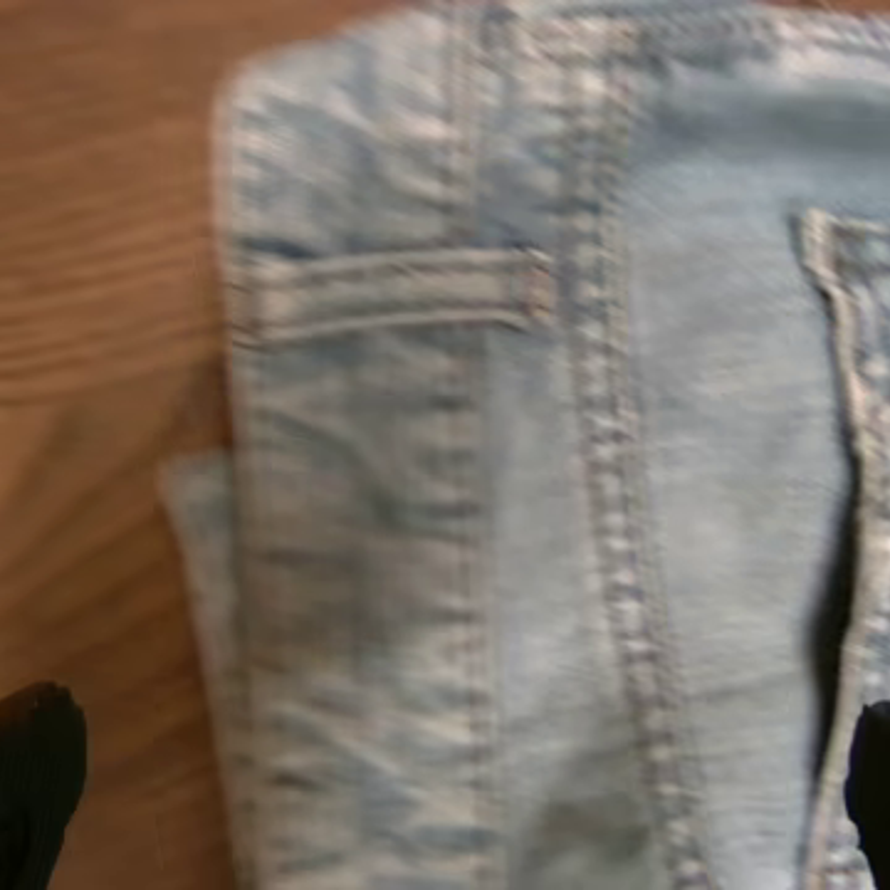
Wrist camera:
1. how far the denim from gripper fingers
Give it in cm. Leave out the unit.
11.5
